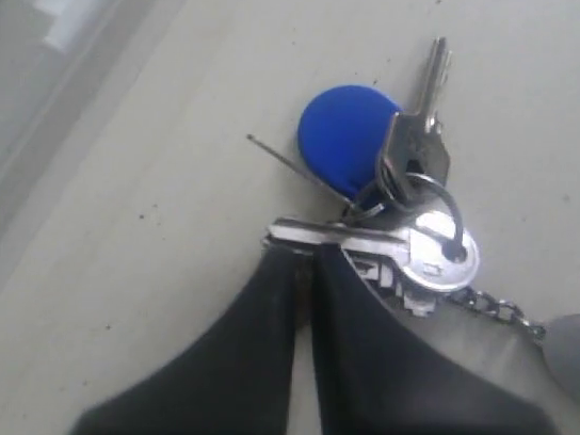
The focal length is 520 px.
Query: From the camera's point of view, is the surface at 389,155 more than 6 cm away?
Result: yes
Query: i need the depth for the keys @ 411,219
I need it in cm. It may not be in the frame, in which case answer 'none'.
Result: 12.9 cm
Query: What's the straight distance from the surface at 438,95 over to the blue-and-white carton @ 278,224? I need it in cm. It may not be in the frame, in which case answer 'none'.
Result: none
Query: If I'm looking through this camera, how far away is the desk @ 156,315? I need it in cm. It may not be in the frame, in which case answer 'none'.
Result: 14.8 cm
